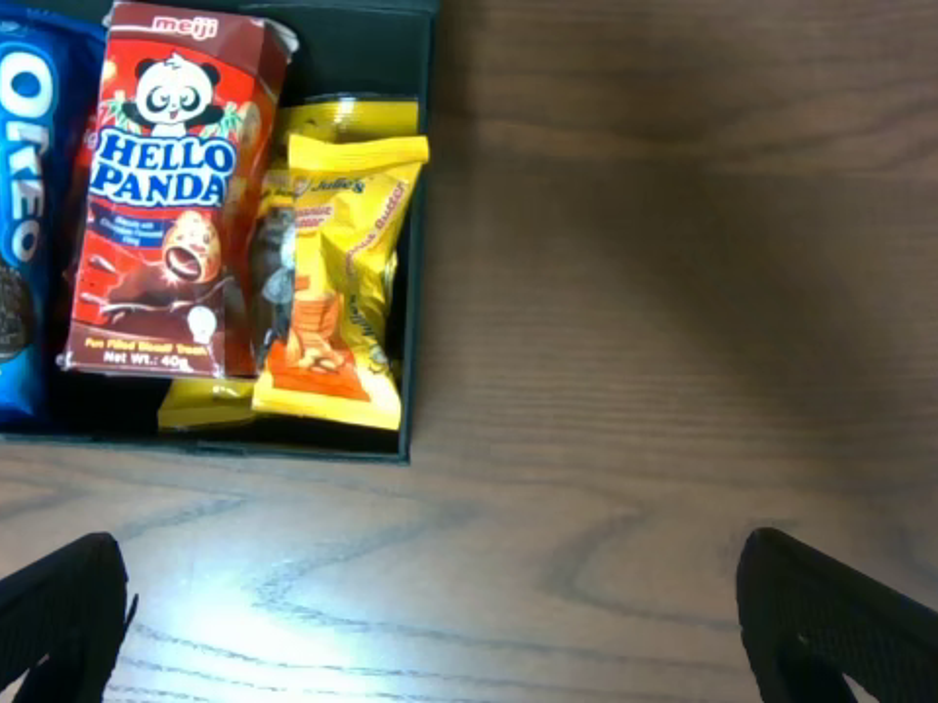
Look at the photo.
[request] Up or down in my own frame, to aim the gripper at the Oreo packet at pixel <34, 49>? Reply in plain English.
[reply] In gripper coordinates, the vertical direction toward the Oreo packet at pixel <34, 49> is up.
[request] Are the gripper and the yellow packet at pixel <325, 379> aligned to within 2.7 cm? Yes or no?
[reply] No.
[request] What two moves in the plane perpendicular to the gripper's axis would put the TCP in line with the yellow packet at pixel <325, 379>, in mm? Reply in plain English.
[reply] In the end effector's frame, pointing the fingers straight at the yellow packet at pixel <325, 379> calls for a shift of 37 mm left and 39 mm down.
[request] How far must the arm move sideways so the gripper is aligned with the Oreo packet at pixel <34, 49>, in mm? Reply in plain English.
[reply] The sideways correction needed to align the end effector with the Oreo packet at pixel <34, 49> is 155 mm left.
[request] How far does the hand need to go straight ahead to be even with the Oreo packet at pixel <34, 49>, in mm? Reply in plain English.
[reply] The gripper's remaining advance to be level with the Oreo packet at pixel <34, 49> is 203 mm.
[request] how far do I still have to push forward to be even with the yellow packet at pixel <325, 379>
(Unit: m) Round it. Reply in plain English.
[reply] Counting only the direction the gripper points, the yellow packet at pixel <325, 379> is ahead of the jaw tips by 0.14 m.
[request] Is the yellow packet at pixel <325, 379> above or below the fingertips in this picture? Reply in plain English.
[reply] In the picture, the yellow packet at pixel <325, 379> is above the fingertips.
